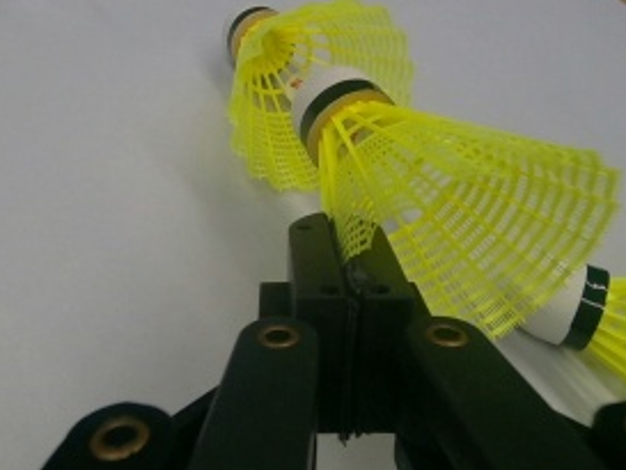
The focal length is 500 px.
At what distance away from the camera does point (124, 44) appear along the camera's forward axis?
0.660ft

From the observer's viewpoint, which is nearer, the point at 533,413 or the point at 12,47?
the point at 533,413

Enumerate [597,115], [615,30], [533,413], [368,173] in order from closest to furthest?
1. [533,413]
2. [368,173]
3. [597,115]
4. [615,30]

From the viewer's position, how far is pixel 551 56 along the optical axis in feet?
0.89

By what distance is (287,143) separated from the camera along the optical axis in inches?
6.84

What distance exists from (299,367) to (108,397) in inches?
3.22

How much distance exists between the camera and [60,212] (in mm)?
150

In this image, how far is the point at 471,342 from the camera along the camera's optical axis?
70 mm

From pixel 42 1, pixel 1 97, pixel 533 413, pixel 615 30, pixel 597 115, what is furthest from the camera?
pixel 615 30

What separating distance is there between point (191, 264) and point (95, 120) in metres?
0.07

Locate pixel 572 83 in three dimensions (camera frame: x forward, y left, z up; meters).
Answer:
(0.260, -0.133, 0.078)

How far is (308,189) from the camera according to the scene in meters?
0.18

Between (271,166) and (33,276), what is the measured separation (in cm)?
8.3

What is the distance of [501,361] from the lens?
66 millimetres

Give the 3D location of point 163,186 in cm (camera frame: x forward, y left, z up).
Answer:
(16.5, 5.0, 1.6)

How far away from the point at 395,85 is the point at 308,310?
0.382 feet

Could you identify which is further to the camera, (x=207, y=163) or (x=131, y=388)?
(x=207, y=163)

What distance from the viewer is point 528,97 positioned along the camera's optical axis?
244 millimetres

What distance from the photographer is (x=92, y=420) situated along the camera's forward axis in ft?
0.19

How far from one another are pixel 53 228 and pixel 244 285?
0.198 feet

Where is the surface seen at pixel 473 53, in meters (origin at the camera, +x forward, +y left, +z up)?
(0.256, -0.082, 0.092)

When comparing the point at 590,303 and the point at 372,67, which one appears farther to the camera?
the point at 372,67

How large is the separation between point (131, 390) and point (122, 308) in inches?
0.93
